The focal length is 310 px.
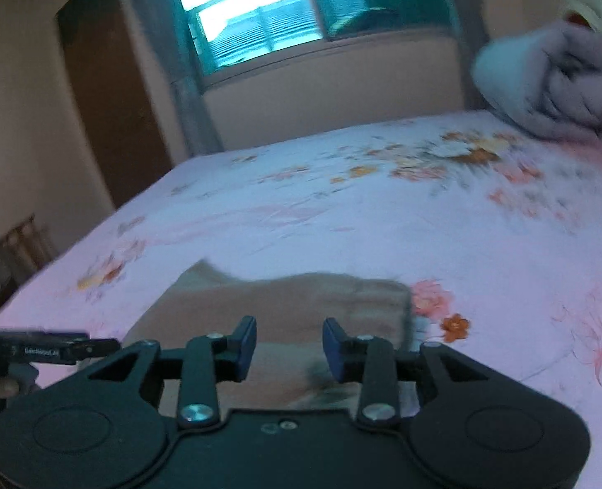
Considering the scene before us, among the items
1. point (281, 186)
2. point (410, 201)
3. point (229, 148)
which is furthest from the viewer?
point (229, 148)

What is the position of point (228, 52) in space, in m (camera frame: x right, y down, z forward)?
(-0.443, -1.209, 1.627)

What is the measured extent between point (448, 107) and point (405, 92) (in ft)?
0.824

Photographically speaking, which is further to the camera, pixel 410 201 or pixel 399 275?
pixel 410 201

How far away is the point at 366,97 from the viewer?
1.503 meters

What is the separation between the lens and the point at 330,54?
1442 millimetres

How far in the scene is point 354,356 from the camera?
9.8cm

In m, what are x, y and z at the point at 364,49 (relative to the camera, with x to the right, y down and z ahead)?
(0.346, -1.047, 1.388)

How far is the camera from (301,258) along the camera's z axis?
41.1cm

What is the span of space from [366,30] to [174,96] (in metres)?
1.186

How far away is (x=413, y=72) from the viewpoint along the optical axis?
1384mm

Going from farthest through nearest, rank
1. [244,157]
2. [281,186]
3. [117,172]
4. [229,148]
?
[117,172] > [229,148] > [244,157] > [281,186]

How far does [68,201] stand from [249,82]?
1686 mm

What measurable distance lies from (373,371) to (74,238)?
8.601ft

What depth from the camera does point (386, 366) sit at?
78 mm

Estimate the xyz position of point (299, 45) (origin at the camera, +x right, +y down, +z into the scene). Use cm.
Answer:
(-0.3, -111.7, 146.7)

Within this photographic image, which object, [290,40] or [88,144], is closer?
[290,40]

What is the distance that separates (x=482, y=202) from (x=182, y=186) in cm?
95.2

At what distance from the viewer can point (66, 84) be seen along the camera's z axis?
1.755 m

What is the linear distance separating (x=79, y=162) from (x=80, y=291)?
217.3 centimetres

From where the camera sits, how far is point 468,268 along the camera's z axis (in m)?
0.303

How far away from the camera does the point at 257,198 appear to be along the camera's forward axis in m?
0.662

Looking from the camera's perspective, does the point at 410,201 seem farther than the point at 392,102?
No
